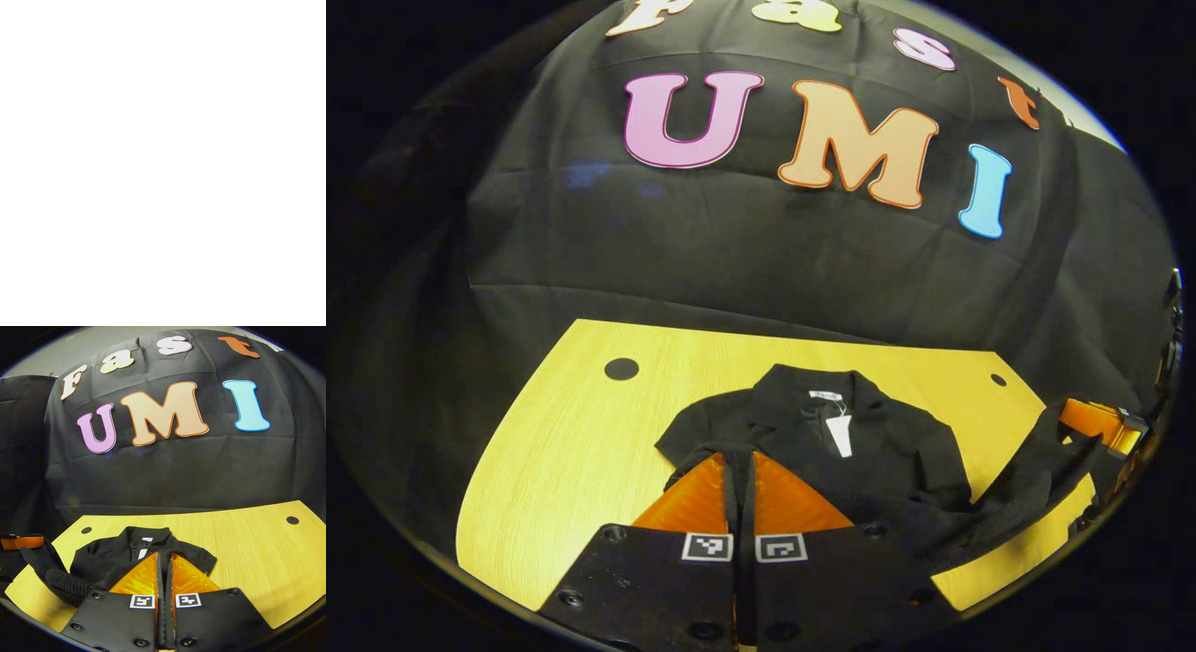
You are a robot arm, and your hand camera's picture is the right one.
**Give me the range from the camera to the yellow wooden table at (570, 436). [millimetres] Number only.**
262

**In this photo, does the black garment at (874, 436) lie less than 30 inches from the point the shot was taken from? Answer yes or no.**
yes

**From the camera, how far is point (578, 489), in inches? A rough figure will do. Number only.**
8

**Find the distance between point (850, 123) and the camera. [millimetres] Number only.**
433

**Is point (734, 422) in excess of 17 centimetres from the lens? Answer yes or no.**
yes

